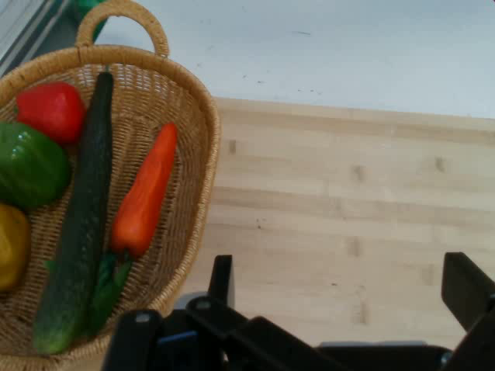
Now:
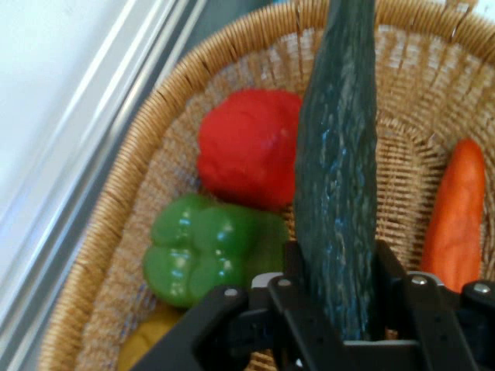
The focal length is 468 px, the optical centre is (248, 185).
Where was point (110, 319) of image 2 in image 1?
out of view
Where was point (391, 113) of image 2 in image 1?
[140, 113]
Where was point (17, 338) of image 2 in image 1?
out of view
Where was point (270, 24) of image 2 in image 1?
[64, 57]
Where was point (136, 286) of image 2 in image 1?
out of view
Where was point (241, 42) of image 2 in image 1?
[47, 66]
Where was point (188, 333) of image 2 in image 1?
on the gripper
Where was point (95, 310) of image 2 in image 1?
out of view
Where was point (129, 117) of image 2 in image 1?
out of view
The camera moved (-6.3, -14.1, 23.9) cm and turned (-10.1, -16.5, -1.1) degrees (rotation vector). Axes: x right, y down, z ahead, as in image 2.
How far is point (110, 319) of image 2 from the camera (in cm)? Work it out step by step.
Same point in image 1: out of view, so can't triangulate
Estimated depth: about 28.2 cm
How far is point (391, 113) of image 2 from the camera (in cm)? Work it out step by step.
Same point in image 1: (140, 113)
Lens distortion: small
Without the rotation = (140, 113) rotated by (10.1, 16.5, 1.1) degrees = (278, 27)
Parallax in x = 278 - 391 = -113 px
Pixels from centre = 278 - 248 = 30 px
Depth = (focal length * move right - pixels from centre * move ahead) / parallax = (468 * (-6.3) - 30 * 23.9) / (-113) = (-2948.4 - 717) / (-113) = -3665.4 / (-113) = 32.4 cm
